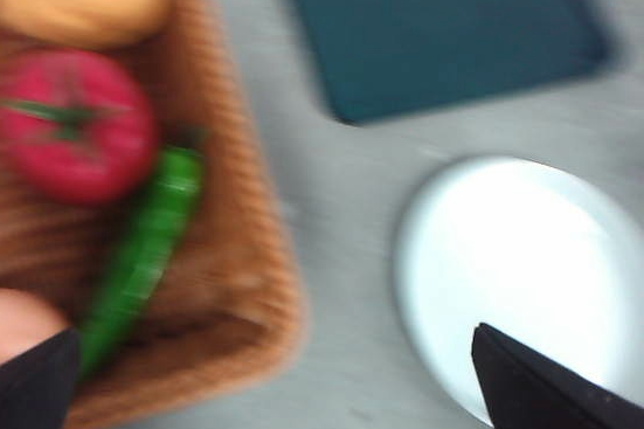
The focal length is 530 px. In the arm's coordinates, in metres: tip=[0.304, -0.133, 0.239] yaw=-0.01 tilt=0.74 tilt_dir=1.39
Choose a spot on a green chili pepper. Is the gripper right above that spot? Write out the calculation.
Green chili pepper: pixel (140, 253)
Going straight down, the gripper lands at: (234, 382)
Gap right in the image: about -0.053 m
Gap up in the image: about 0.069 m
Image right, in the arm's axes = (cos(yaw), sin(yaw)) = (cos(-0.01), sin(-0.01)) = (1.000, -0.010)
Image up, in the arm's axes = (-sin(yaw), cos(yaw)) = (0.010, 1.000)
Move = gap right * image right + gap up * image up = -0.053 * (1.000, -0.010) + 0.069 * (0.010, 1.000) = (-0.052, 0.070) m
New position = tip + move = (0.304, -0.133) + (-0.052, 0.070) = (0.252, -0.063) m
Length of the move = sqrt((-0.052)^2 + 0.070^2) = 0.087 m
Lined up (within 0.02 m)? 0.087 >= 0.02, so no
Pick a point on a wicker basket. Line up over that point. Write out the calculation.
Wicker basket: pixel (246, 284)
Going straight down, the gripper lands at: (234, 382)
Gap right in the image: about 0.006 m
Gap up in the image: about 0.054 m
Image right, in the arm's axes = (cos(yaw), sin(yaw)) = (cos(-0.01), sin(-0.01)) = (1.000, -0.010)
Image up, in the arm's axes = (-sin(yaw), cos(yaw)) = (0.010, 1.000)
Move = gap right * image right + gap up * image up = 0.006 * (1.000, -0.010) + 0.054 * (0.010, 1.000) = (0.007, 0.054) m
New position = tip + move = (0.304, -0.133) + (0.007, 0.054) = (0.311, -0.079) m
Length of the move = sqrt(0.007^2 + 0.054^2) = 0.054 m
Lined up already (within 0.02 m)? 0.054 >= 0.02, so no
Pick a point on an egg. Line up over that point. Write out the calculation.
Egg: pixel (5, 327)
Going straight down, the gripper lands at: (234, 382)
Gap right in the image: about -0.113 m
Gap up in the image: about 0.026 m
Image right, in the arm's axes = (cos(yaw), sin(yaw)) = (cos(-0.01), sin(-0.01)) = (1.000, -0.010)
Image up, in the arm's axes = (-sin(yaw), cos(yaw)) = (0.010, 1.000)
Move = gap right * image right + gap up * image up = -0.113 * (1.000, -0.010) + 0.026 * (0.010, 1.000) = (-0.113, 0.027) m
New position = tip + move = (0.304, -0.133) + (-0.113, 0.027) = (0.191, -0.106) m
Length of the move = sqrt((-0.113)^2 + 0.027^2) = 0.116 m
Lined up already (within 0.02 m)? 0.116 >= 0.02, so no
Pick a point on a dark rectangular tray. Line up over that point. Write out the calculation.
Dark rectangular tray: pixel (440, 19)
Going straight down, the gripper lands at: (234, 382)
Gap right in the image: about 0.159 m
Gap up in the image: about 0.281 m
Image right, in the arm's axes = (cos(yaw), sin(yaw)) = (cos(-0.01), sin(-0.01)) = (1.000, -0.010)
Image up, in the arm's axes = (-sin(yaw), cos(yaw)) = (0.010, 1.000)
Move = gap right * image right + gap up * image up = 0.159 * (1.000, -0.010) + 0.281 * (0.010, 1.000) = (0.162, 0.279) m
New position = tip + move = (0.304, -0.133) + (0.162, 0.279) = (0.466, 0.146) m
Length of the move = sqrt(0.162^2 + 0.279^2) = 0.323 m
Lined up already (within 0.02 m)? 0.323 >= 0.02, so no
